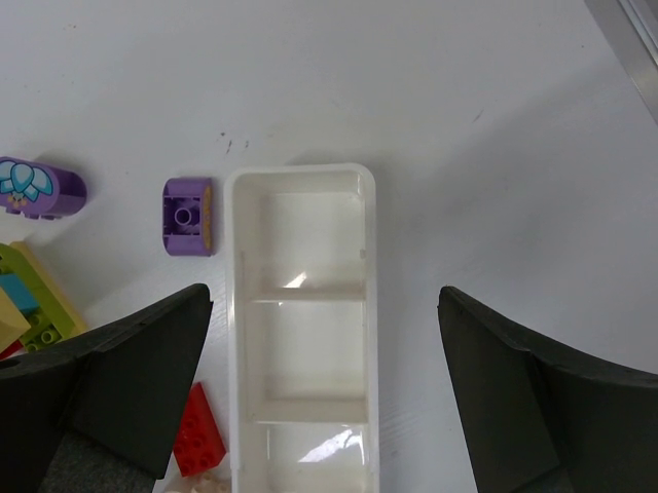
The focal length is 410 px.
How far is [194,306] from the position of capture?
135mm

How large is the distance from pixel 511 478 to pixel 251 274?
0.237m

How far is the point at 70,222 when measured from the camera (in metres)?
0.335

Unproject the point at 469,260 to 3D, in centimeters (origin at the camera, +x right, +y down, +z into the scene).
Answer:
(10.2, 1.3, 31.3)

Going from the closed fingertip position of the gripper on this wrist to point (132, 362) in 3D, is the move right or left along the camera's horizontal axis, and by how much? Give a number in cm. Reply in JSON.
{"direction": "left", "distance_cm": 4.3}

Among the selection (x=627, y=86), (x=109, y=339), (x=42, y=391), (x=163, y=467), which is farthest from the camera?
(x=627, y=86)

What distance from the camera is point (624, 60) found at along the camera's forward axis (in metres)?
0.303

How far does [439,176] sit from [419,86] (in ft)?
0.234

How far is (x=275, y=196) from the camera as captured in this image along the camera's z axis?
0.319m

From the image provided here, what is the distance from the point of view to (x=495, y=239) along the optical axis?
1.020ft

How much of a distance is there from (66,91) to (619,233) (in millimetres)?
458

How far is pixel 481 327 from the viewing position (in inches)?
4.07

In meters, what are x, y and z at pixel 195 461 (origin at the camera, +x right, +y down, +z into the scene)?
(-0.111, 0.171, 0.312)

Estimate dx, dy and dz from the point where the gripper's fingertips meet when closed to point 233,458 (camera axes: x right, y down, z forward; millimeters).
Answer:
(-63, 123, 116)

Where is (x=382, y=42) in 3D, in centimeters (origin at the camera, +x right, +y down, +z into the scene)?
(3.5, -15.8, 31.5)

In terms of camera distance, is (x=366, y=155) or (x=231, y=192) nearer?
(x=231, y=192)

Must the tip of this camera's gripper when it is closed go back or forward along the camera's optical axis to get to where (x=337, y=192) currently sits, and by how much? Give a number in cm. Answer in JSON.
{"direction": "forward", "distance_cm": 16.7}

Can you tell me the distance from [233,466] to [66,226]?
0.238 m

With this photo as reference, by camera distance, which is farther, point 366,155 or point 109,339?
point 366,155

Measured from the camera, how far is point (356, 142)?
0.317 metres

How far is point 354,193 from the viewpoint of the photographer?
0.315m

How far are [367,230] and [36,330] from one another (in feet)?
0.867

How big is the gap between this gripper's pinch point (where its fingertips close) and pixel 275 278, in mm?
177

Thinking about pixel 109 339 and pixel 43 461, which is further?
pixel 109 339

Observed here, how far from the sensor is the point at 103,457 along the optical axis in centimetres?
8.4

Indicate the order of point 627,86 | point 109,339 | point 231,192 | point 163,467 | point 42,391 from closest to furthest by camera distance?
1. point 42,391
2. point 109,339
3. point 163,467
4. point 231,192
5. point 627,86

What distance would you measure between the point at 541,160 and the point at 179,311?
289mm
